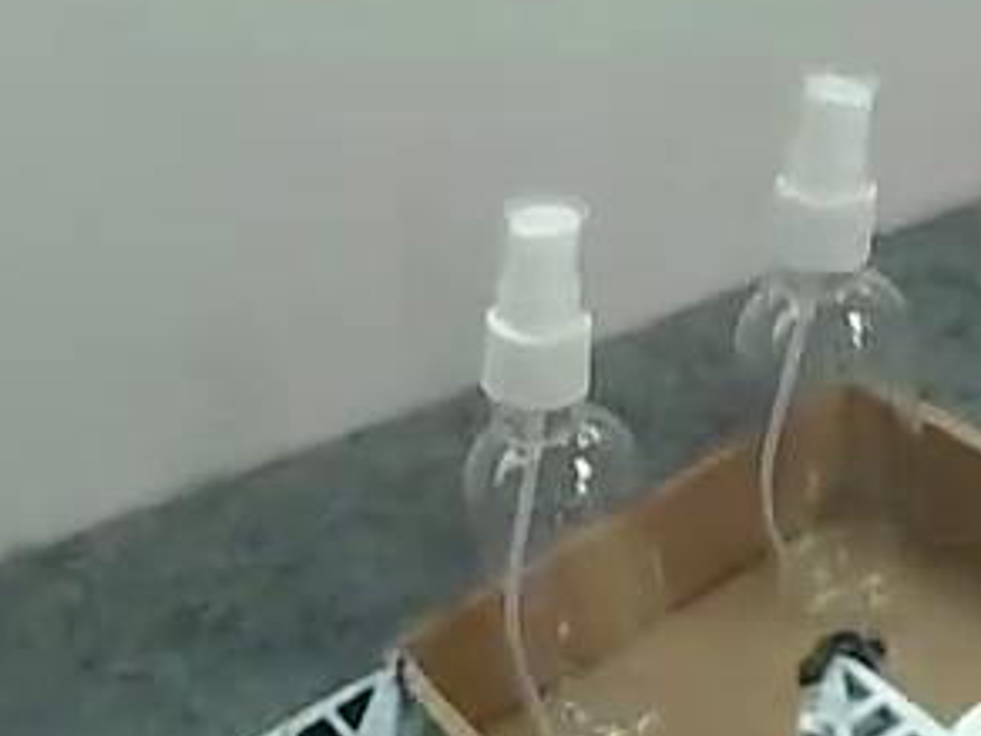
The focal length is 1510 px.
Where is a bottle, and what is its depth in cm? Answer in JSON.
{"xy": [552, 468], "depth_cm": 32.8}
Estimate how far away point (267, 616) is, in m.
0.444
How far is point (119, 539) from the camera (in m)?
0.491
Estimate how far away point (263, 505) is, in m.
0.487
